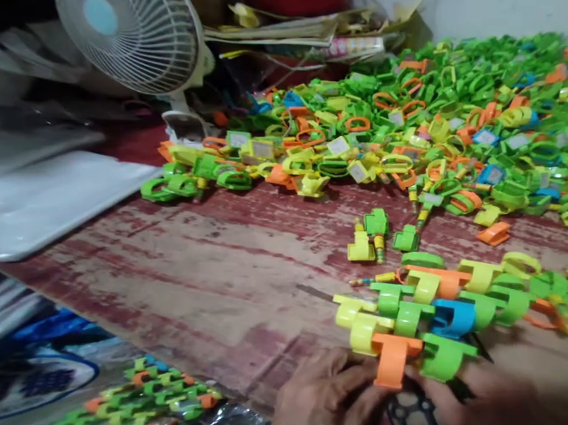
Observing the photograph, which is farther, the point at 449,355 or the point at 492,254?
the point at 492,254

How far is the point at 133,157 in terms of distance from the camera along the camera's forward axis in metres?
0.699

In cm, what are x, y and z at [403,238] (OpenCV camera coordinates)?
(16.2, 4.4, 35.0)

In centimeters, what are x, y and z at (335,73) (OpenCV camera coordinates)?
(15.3, -50.0, 83.6)

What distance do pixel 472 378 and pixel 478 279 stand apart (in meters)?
0.096

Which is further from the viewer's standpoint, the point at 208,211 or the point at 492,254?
the point at 208,211

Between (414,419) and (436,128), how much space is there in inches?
25.62

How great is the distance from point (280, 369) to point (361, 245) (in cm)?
19.8

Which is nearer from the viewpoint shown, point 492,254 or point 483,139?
point 492,254

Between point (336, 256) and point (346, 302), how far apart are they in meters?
0.184

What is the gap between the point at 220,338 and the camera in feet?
0.952

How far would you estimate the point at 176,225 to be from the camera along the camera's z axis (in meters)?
0.470

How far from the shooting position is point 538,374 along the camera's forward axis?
178 millimetres

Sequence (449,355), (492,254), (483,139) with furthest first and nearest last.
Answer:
(483,139) → (492,254) → (449,355)

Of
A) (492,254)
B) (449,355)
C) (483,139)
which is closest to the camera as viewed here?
(449,355)

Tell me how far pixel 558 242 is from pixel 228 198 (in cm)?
55.8

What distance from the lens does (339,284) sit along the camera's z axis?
0.324 metres

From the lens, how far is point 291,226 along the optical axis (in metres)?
0.438

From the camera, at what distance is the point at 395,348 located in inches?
5.49

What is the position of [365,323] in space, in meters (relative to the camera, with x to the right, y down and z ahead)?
(0.052, 0.100, 0.165)

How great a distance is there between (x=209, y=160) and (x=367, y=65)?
1.840ft

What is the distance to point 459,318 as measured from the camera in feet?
0.494

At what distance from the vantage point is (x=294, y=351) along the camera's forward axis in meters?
0.260
